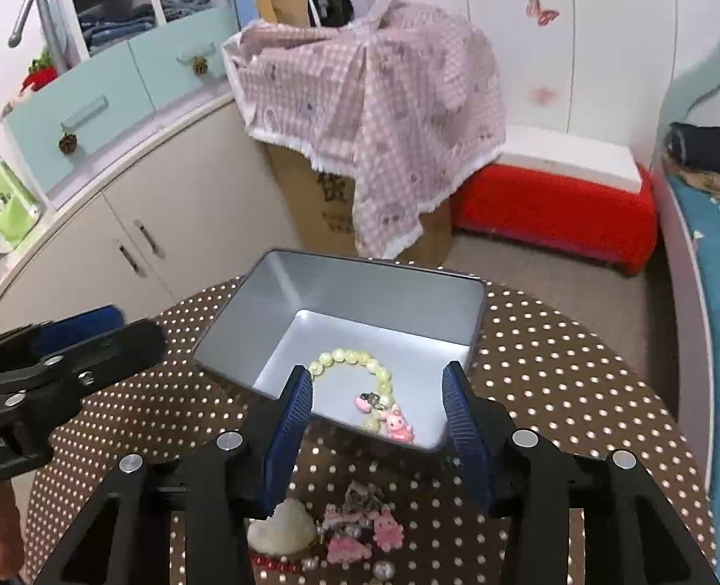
Report the depth value at pixel (282, 161).
1: 344 millimeters 2: 582 millimeters 3: 204 millimeters 4: 984 millimeters

4

Depth reading at pixel (405, 567)?
1: 30 millimeters 2: 64 millimeters 3: 137 millimeters 4: 14 millimeters

3

What is the distance between the camera and pixel (563, 170)?
1: 942 millimeters 2: 452 millimeters 3: 1962 millimeters

1

What's the z-distance of pixel (433, 558) from the camera?
1: 137 millimeters 2: 211 millimeters

1

Of pixel (317, 230) and pixel (395, 269), which is a longer way from the camera?
1: pixel (317, 230) 2: pixel (395, 269)

1

How far is pixel (400, 130) from where the picture was taken?
1: 355 millimeters 2: 1436 millimeters 3: 714 millimeters

3

What's the length of the vector from pixel (433, 558) to pixel (563, 170)?
1: 3422 millimeters 2: 1992 millimeters 3: 1160 millimeters

3

